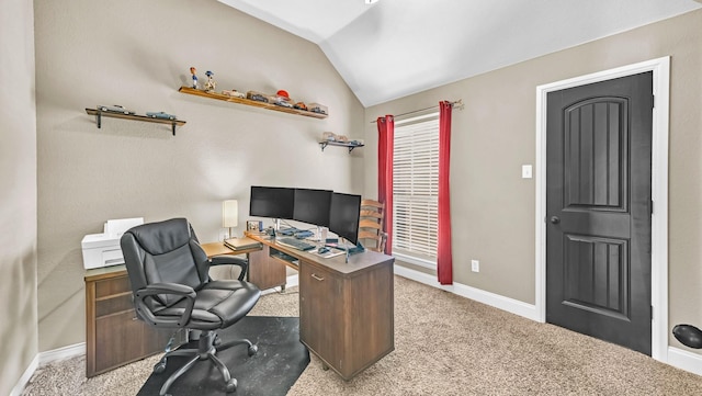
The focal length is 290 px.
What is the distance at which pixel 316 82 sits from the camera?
3.79m

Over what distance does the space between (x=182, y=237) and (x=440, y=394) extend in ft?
6.92

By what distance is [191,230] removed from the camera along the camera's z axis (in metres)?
2.33

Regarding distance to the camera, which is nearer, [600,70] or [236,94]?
[600,70]

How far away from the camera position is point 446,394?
1.77 meters

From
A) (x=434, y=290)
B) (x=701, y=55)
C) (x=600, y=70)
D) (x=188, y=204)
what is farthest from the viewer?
(x=434, y=290)

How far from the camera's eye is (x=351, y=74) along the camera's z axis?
394 centimetres

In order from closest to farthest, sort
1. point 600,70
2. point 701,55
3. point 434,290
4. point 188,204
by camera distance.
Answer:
point 701,55 < point 600,70 < point 188,204 < point 434,290

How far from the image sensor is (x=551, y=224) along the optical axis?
2.62 meters

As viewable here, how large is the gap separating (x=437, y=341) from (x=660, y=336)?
1.57 m

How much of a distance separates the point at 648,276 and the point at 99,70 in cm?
458

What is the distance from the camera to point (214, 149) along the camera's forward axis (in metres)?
2.99

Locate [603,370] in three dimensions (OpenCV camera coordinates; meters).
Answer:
(1.75, 1.19, 1.98)

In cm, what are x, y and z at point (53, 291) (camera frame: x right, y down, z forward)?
(-226, 71, 217)

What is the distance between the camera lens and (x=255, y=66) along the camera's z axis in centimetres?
325

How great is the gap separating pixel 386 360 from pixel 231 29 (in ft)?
11.5

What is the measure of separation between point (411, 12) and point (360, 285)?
105 inches

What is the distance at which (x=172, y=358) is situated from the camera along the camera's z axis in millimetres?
2156

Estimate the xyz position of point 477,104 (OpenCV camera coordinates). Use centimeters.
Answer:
(136, -100, 308)

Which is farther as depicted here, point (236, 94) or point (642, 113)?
point (236, 94)

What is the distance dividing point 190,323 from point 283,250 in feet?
2.70

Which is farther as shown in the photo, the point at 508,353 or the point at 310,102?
the point at 310,102

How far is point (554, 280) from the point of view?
261cm
